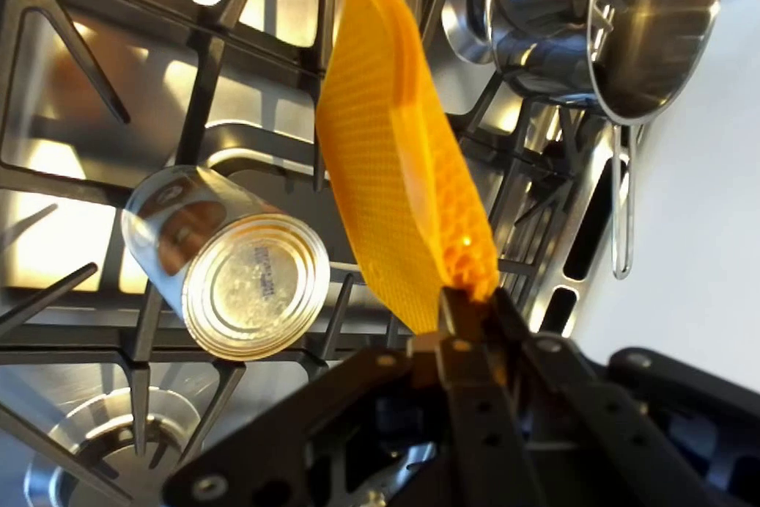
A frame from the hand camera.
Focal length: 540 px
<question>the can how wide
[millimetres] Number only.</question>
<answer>69</answer>
